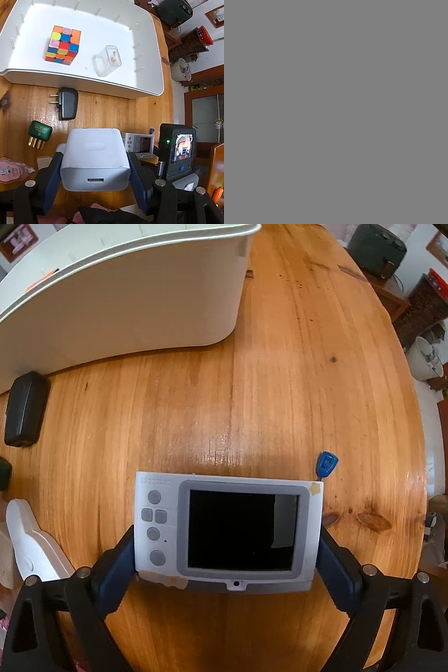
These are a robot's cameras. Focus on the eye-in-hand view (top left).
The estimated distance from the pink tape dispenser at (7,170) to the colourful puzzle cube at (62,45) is 0.232 metres.
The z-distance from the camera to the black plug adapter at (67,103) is 0.245 metres.
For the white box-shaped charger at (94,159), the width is 0.049 metres.
